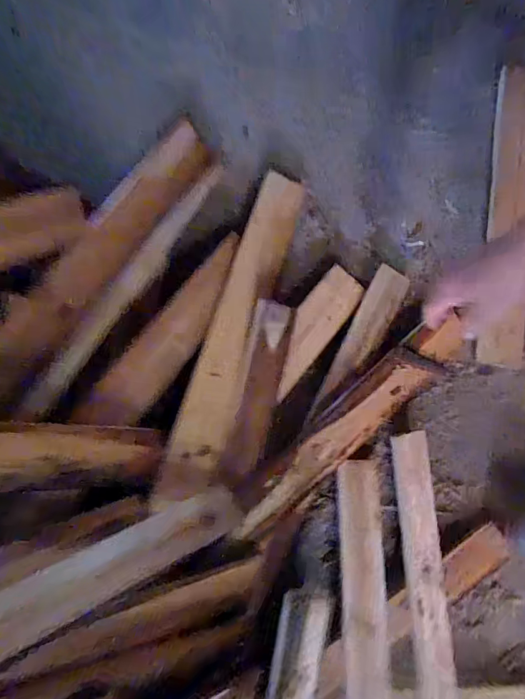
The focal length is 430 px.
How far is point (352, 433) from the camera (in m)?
0.55
